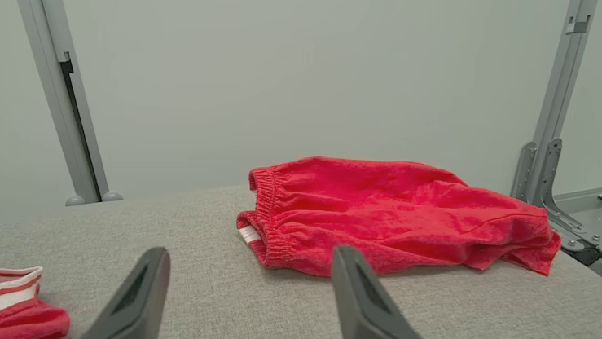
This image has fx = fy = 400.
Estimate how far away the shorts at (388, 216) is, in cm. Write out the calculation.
True size ≈ 24.1 cm
Edge pixels: (238, 216), (546, 216)
Size in pixels = 546 - 238 = 308 px
Depth = focal length × true size / size in pixels = 400 × 24.1 / 308 = 31.3 cm
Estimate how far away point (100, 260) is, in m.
0.35
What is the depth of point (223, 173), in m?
0.83
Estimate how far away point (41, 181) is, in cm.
77.0
